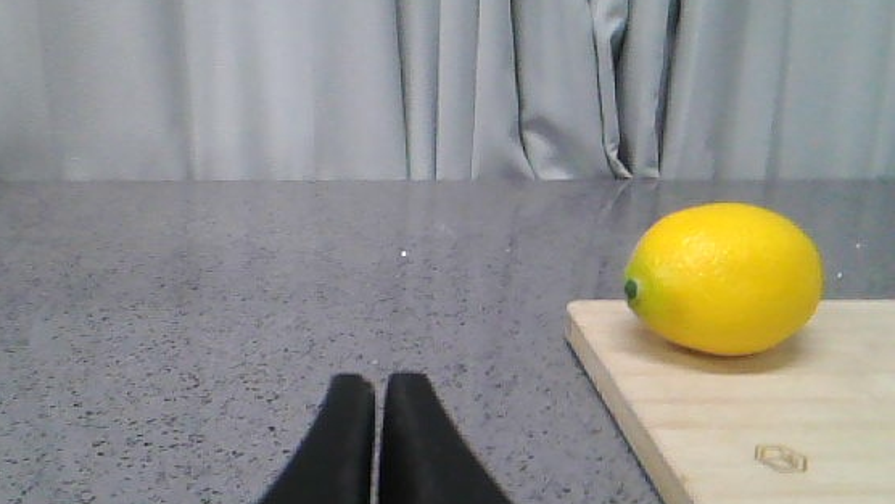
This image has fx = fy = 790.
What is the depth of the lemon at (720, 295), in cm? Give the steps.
Real size ≈ 6.5 cm
Edge pixels: (709, 351), (739, 204)
Size in the image = √((739 − 709)² + (351 − 204)²) = 150 px
Distance = focal length × real size / size in the image = 790 × 6.5 / 150 = 34.2 cm
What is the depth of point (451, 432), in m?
0.095
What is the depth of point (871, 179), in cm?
74.0
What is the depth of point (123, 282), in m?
0.477
